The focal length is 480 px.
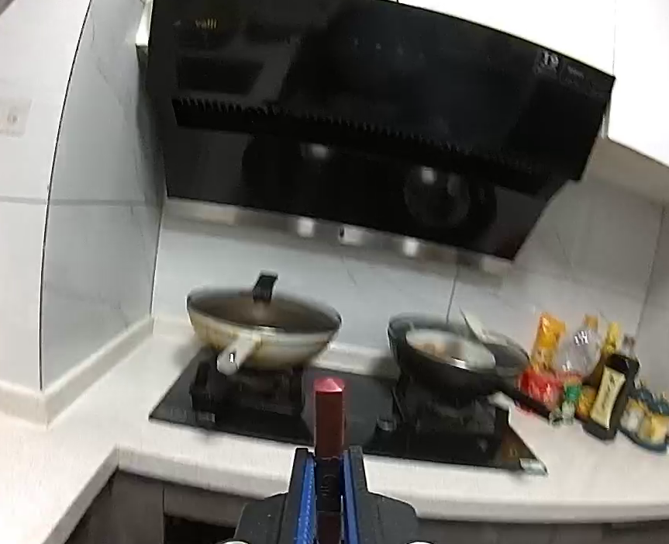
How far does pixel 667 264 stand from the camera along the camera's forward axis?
3.932 feet

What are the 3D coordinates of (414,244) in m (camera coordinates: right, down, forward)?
(0.196, -0.071, 1.169)

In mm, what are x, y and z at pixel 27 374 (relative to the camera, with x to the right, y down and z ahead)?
(-497, 150, 642)

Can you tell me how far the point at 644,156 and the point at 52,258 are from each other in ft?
3.704

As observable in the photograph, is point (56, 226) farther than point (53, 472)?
Yes

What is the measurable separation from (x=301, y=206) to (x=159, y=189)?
365 millimetres

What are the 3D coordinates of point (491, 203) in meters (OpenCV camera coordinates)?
(0.368, -0.167, 1.076)

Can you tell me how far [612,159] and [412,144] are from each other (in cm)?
48.8

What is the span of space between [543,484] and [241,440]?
0.561 m

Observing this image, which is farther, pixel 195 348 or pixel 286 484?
pixel 195 348

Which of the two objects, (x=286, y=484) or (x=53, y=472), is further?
(x=286, y=484)

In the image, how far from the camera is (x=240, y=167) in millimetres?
1064

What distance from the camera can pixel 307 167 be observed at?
1.060m

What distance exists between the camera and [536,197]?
3.419ft

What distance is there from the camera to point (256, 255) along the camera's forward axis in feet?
4.016

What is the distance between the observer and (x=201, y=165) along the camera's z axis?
1.059 m

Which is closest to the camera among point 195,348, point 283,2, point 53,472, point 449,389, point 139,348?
point 53,472

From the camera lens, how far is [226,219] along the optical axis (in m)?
1.160

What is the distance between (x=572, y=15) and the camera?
0.781 meters

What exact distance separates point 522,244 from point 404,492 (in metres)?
0.714

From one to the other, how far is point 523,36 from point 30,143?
85.8 centimetres

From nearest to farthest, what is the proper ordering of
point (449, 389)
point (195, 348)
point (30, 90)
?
point (30, 90) → point (449, 389) → point (195, 348)

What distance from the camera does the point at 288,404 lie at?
3.058ft
